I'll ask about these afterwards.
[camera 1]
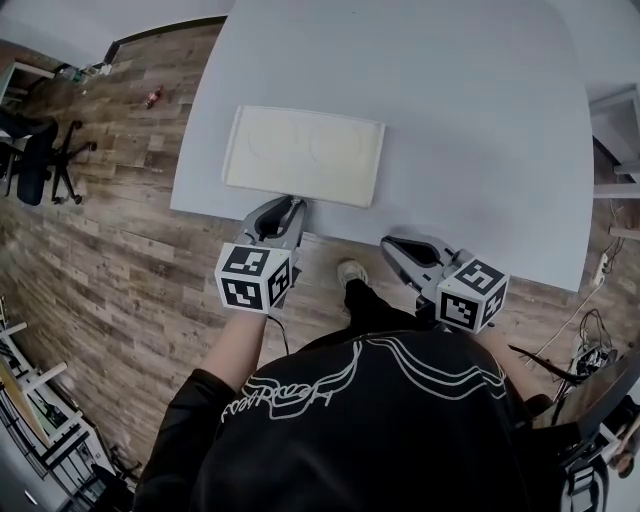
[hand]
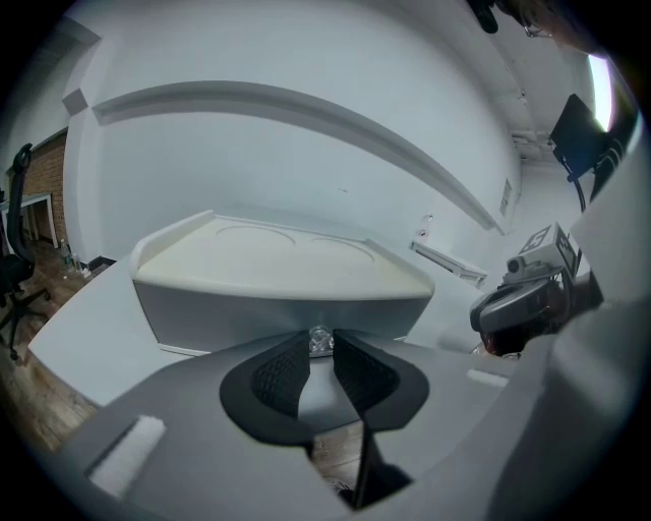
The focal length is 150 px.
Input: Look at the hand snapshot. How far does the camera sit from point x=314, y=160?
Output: 92.8 centimeters.
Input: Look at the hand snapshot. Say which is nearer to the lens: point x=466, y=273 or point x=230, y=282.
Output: Point x=230, y=282.
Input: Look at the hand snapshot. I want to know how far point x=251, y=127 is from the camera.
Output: 72.9 centimeters.
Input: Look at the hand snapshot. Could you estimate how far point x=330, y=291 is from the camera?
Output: 9.7 centimeters.
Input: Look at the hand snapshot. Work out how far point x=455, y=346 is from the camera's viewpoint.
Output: 16.8 centimeters.
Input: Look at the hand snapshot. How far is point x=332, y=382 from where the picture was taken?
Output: 9.6 centimeters.
